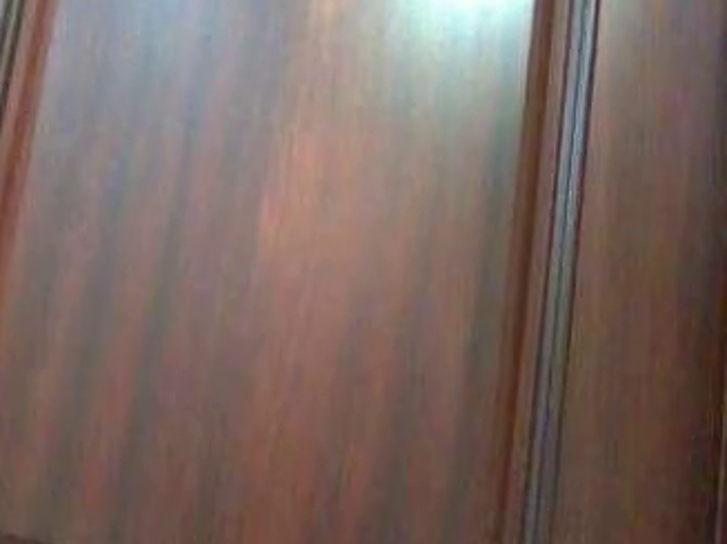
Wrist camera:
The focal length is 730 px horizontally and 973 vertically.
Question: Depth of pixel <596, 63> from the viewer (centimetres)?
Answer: 57.8 centimetres

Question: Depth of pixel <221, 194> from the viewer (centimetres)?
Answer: 51.4 centimetres

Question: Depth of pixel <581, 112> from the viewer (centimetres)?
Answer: 57.0 centimetres

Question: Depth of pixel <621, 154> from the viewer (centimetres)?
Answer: 56.6 centimetres

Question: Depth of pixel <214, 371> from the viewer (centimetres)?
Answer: 49.0 centimetres

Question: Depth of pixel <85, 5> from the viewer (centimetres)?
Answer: 51.8 centimetres

